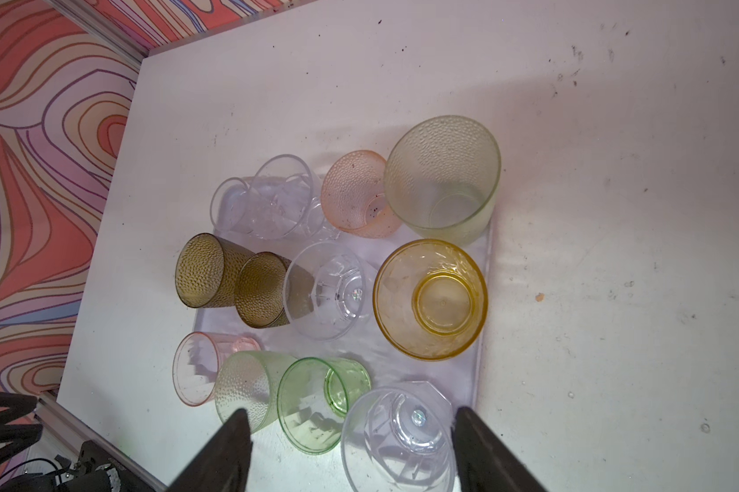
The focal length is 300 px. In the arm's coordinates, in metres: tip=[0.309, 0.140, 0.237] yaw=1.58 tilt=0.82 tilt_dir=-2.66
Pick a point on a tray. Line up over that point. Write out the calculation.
Tray: at (362, 345)
Spot straight below the gripper: (444, 362)
Error right in the image ≈ -0.085 m
Error up in the image ≈ 0.014 m
Image right, in the arm's axes = (cos(yaw), sin(yaw)) = (cos(1.58), sin(1.58)) = (-0.009, 1.000)
Image up, in the arm's axes = (-sin(yaw), cos(yaw)) = (-1.000, -0.009)
Move = error right * image right + error up * image up = -0.085 * (-0.009, 1.000) + 0.014 * (-1.000, -0.009) = (-0.013, -0.085) m
Goal = tip + move = (0.309, 0.140) + (-0.013, -0.085) = (0.296, 0.055) m
Distance to move = sqrt((-0.013)^2 + (-0.085)^2) = 0.086 m
Lined up already (within 0.02 m)? 0.086 >= 0.02, so no
